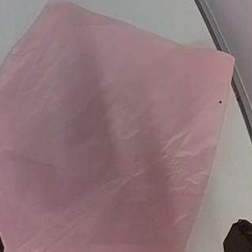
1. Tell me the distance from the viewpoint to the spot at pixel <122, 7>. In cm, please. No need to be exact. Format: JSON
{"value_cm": 36}
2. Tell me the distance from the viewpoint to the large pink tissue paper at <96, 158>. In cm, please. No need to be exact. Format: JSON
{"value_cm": 30}
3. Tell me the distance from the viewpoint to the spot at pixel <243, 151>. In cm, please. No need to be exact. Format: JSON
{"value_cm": 32}
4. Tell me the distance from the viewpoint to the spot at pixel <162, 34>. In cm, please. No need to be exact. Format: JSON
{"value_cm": 36}
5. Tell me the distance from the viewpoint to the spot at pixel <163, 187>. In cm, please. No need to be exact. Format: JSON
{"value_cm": 30}
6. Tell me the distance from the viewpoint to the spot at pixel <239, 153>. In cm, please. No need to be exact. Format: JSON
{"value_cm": 32}
